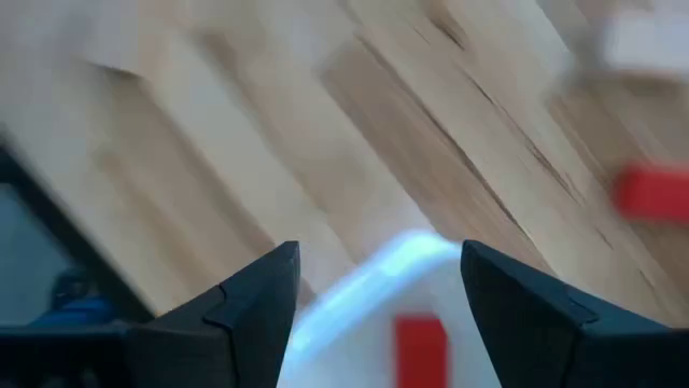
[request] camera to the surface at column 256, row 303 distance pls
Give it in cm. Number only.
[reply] 7.0
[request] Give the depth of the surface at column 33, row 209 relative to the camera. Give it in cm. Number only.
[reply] 23.0
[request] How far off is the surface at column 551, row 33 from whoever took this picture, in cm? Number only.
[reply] 21.3
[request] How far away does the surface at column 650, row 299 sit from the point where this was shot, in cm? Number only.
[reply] 22.8
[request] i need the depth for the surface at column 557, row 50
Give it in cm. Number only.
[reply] 21.4
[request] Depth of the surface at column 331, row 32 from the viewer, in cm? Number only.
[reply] 21.6
